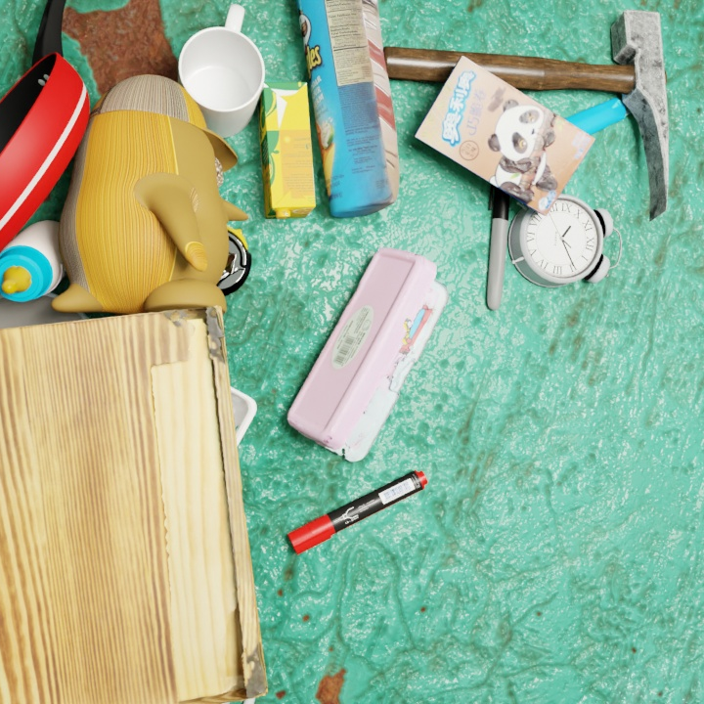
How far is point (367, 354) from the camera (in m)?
0.82
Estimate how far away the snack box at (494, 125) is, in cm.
86.5
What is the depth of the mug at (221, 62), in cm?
81.8
